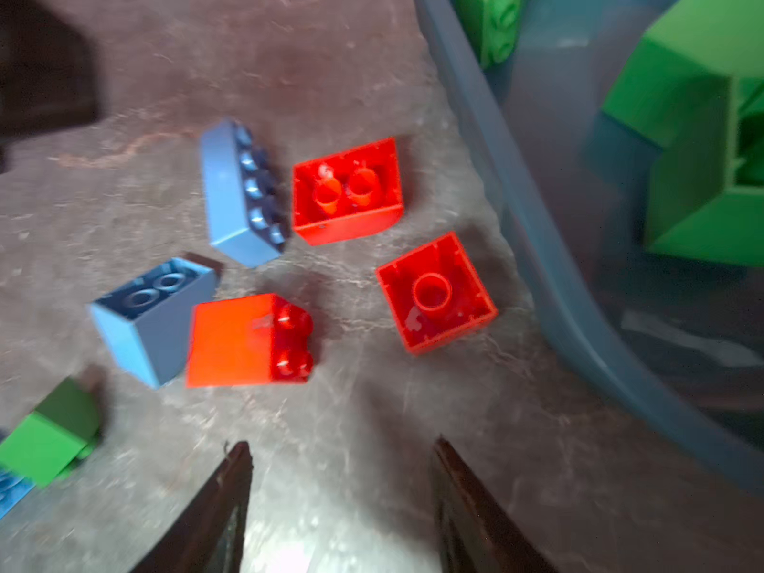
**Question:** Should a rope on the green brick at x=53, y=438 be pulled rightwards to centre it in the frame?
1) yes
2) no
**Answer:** 1

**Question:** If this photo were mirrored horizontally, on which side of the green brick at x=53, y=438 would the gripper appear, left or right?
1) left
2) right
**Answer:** 1

